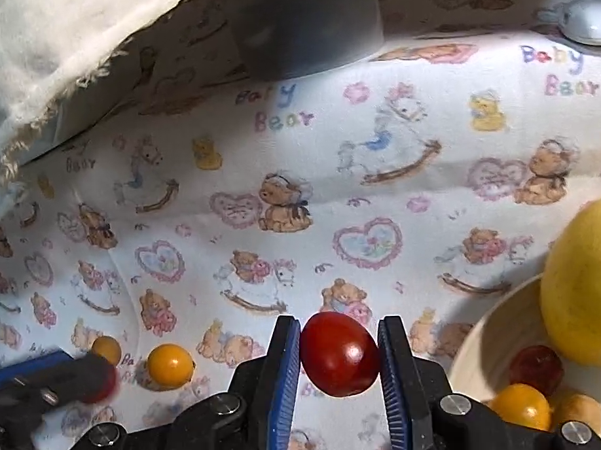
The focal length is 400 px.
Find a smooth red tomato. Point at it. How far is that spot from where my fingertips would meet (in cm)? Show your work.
Where the fingertips would meet: at (342, 334), depth ≈ 12.9 cm
Smooth red tomato: at (339, 352), depth ≈ 11.1 cm
Forward = object depth - fingertip depth = 11.1 - 12.9 = -1.8 cm
Right of the fingertips ≈ -0.1 cm
Down from the fingertips ≈ 0.0 cm
Total distance = √(forward² + right² + down²) = √((-1.8)² + (-0.1)² + 0.0²) = 1.8 cm
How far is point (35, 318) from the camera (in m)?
0.279
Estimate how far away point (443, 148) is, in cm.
17.5
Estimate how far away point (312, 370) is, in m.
0.114
